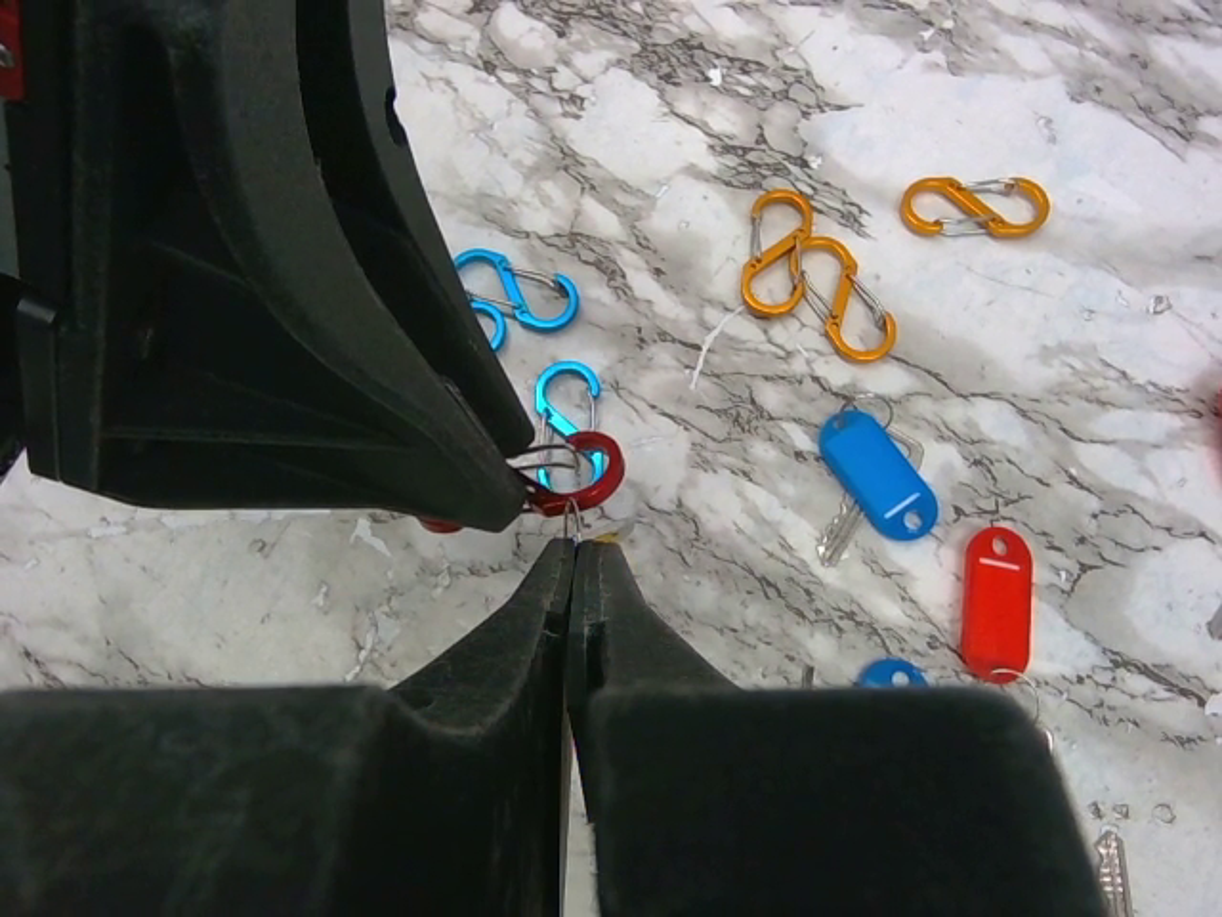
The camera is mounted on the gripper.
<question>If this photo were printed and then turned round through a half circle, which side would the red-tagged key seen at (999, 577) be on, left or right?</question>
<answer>Left</answer>
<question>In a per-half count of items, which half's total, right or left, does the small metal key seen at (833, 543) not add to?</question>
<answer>Left</answer>
